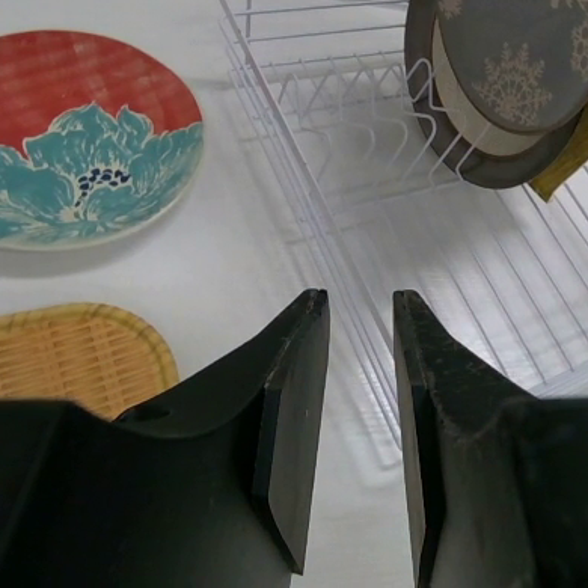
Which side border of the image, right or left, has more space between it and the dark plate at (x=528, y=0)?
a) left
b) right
a) left
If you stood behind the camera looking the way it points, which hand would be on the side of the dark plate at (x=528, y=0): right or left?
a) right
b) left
a) right
